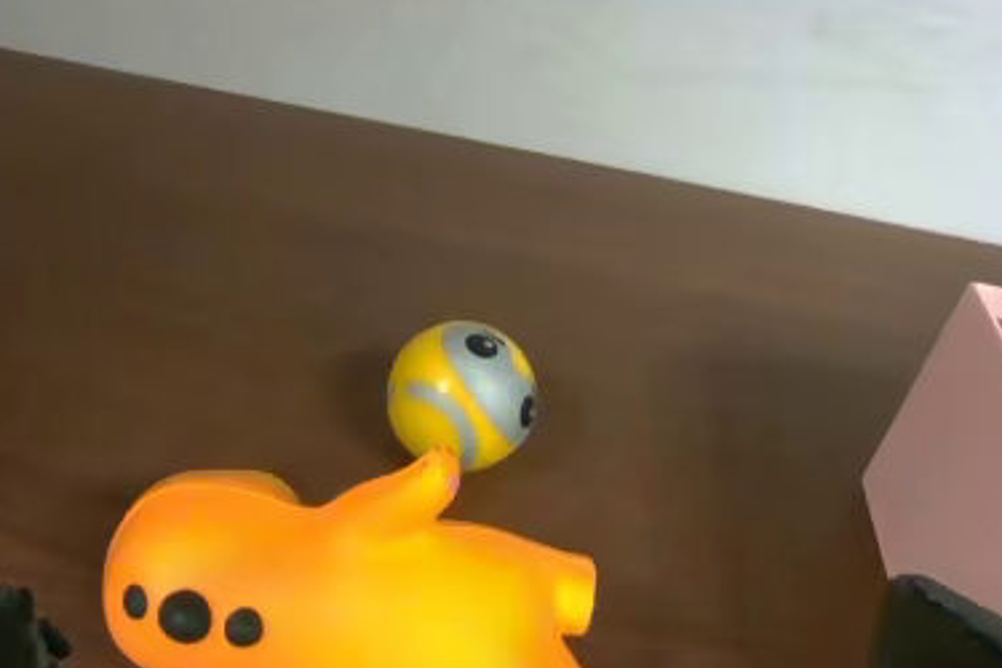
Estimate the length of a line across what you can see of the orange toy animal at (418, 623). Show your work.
True size ~ 12.3 cm
Edge pixels: (124, 649), (590, 609)
Size in the image = sqrt((590 - 124)**2 + (649 - 609)**2) = 468 px
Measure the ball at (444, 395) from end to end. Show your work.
True size ~ 5.4 cm
Edge pixels: (388, 395), (535, 395)
Size in the image = 535 - 388 = 147 px
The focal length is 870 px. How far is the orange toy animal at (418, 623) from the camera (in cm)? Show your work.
Depth = focal length * true size / size in the image = 870 * 12.3 / 468 = 22.9 cm
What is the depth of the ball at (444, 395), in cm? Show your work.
Depth = focal length * true size / size in the image = 870 * 5.4 / 147 = 32.0 cm
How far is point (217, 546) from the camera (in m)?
0.223
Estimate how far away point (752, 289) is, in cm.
49.0
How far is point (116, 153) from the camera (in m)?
0.531
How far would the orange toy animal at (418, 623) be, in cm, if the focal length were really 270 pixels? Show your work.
Depth = focal length * true size / size in the image = 270 * 12.3 / 468 = 7.1 cm
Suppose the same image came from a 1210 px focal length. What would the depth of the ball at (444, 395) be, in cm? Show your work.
Depth = focal length * true size / size in the image = 1210 * 5.4 / 147 = 44.4 cm
